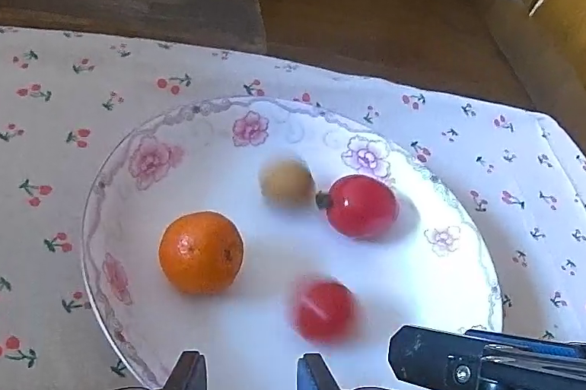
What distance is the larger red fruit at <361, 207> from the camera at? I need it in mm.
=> approx. 264 millimeters
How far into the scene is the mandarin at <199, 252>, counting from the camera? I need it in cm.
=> approx. 22.1 centimeters
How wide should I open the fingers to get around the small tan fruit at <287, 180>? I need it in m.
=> approx. 0.026 meters
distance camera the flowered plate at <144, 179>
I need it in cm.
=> approx. 25.1 centimeters
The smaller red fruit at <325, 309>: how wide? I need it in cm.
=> approx. 2.8 centimeters
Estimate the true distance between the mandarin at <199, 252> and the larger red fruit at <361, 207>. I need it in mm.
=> approx. 86 millimeters
